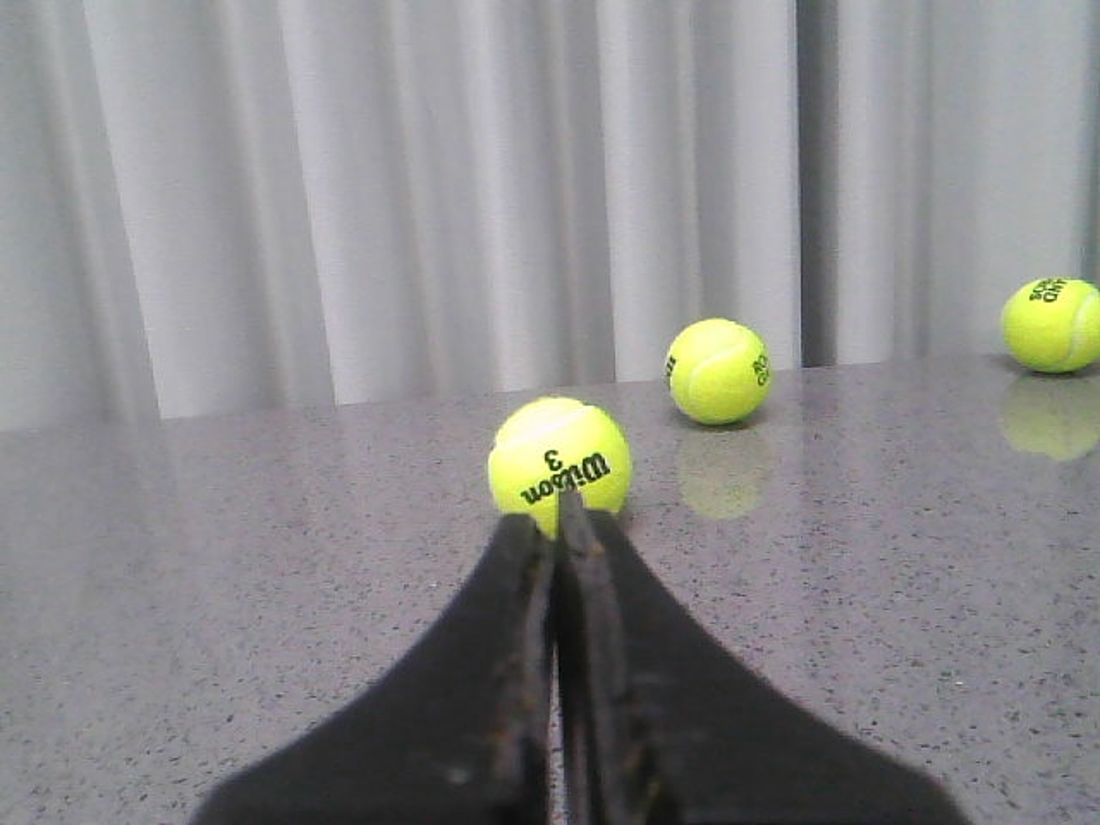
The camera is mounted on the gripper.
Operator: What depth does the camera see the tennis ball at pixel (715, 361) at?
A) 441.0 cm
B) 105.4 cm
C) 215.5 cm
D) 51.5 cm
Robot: D
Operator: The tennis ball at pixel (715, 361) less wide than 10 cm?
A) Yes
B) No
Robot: A
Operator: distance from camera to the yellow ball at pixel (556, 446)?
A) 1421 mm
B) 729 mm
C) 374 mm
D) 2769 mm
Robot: C
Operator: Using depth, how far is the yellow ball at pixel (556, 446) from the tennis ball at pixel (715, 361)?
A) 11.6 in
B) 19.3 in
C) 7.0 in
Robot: C
